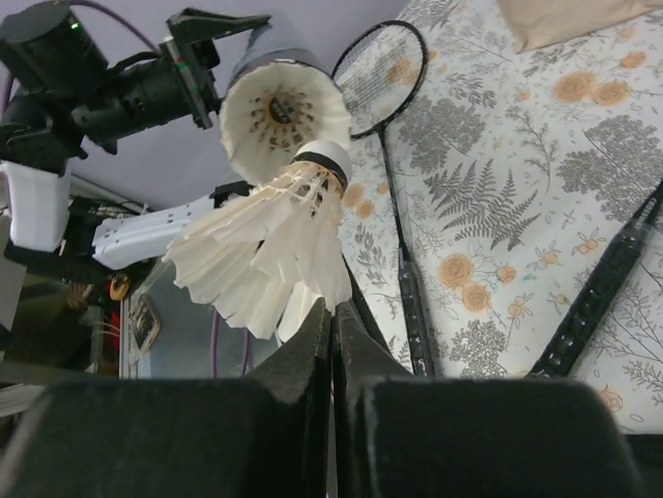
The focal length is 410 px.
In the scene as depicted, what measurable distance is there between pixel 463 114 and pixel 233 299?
1.532 ft

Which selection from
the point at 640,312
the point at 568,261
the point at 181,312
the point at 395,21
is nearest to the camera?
the point at 640,312

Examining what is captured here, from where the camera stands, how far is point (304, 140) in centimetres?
21.8

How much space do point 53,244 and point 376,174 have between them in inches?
17.68

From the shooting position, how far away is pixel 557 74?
456mm

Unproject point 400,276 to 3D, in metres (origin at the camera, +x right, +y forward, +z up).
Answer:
(0.075, 0.471, -0.027)

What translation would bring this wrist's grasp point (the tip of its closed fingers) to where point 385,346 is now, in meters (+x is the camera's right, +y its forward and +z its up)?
(0.061, 0.332, -0.090)

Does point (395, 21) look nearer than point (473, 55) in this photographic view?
No

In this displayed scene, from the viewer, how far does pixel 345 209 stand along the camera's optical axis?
23.82 inches

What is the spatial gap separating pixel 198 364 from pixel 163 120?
0.447 meters

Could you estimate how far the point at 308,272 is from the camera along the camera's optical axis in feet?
0.484

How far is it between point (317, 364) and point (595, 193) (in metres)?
0.401

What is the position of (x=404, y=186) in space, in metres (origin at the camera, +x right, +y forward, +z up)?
(0.093, 0.547, 0.090)

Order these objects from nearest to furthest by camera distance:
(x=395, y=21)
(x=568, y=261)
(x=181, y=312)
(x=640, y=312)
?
(x=640, y=312) → (x=568, y=261) → (x=395, y=21) → (x=181, y=312)

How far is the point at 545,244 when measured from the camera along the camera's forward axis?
39.9 centimetres

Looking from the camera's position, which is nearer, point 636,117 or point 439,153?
point 636,117

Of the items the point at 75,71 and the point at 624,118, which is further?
the point at 624,118

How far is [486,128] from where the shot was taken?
493mm

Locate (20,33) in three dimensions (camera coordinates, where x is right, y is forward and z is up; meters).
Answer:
(-0.253, 0.322, 0.176)

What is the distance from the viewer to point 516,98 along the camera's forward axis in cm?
48.1

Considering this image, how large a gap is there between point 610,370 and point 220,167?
76.3 cm

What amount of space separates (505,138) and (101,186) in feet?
2.434

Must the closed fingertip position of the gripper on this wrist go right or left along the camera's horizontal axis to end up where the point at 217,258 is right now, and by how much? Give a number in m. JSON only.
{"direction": "left", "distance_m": 0.042}

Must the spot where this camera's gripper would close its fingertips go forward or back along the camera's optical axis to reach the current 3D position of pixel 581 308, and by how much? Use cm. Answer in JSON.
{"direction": "forward", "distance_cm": 19.1}

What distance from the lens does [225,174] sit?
0.877m

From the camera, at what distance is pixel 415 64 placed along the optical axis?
61.8 cm

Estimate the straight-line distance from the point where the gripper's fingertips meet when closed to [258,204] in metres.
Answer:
0.047
